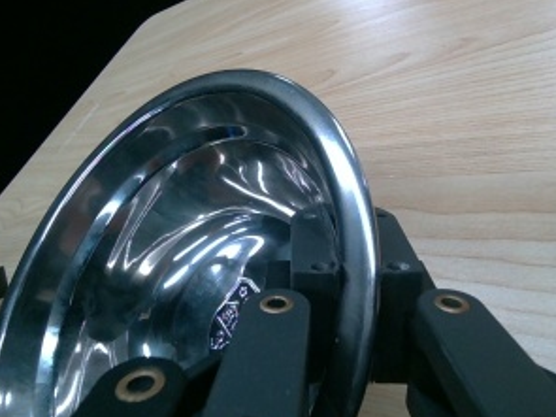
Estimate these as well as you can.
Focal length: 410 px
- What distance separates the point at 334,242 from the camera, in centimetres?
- That's 8.9 cm.
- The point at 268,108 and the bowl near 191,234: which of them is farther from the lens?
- The bowl near 191,234, it's more distant.
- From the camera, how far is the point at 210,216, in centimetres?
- I'd estimate 18.5 cm.
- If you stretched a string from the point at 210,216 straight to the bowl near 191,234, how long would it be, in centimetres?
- approx 1.2 cm
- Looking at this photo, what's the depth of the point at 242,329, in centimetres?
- It's 6.6 cm away.
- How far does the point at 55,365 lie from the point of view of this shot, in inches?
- Maybe 6.8 in.
